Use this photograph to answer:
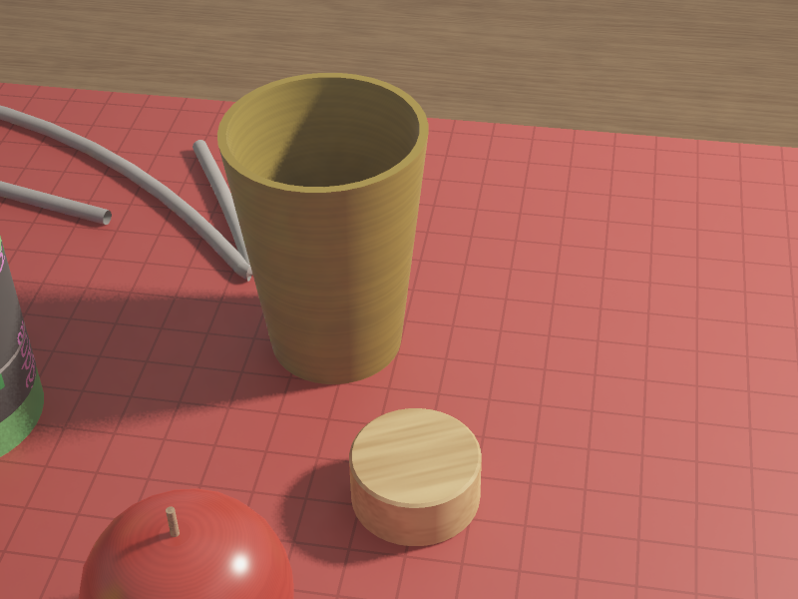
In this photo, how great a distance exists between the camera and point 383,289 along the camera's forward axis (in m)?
0.463

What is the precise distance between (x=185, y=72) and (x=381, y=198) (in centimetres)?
186.5

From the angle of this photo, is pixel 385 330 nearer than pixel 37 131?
Yes

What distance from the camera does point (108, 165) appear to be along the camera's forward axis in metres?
0.594

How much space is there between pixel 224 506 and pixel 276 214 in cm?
10.1

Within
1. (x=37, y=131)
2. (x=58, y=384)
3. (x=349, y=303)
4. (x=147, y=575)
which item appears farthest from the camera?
(x=37, y=131)

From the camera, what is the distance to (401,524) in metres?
0.427

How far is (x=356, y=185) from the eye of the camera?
0.421 m

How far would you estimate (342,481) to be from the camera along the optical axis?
0.456m

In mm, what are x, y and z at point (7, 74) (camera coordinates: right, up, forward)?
(-662, 380, 2231)

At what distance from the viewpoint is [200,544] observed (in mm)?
366

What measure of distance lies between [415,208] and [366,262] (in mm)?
26

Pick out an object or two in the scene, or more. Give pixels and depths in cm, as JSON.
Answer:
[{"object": "cup", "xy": [333, 234], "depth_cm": 43.3}]

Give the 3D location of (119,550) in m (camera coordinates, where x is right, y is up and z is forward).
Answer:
(-0.078, -0.070, 0.368)

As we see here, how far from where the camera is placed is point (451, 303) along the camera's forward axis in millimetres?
524

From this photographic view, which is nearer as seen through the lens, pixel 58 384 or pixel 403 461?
pixel 403 461

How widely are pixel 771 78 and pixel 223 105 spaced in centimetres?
172.2

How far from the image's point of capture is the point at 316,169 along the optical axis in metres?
0.491
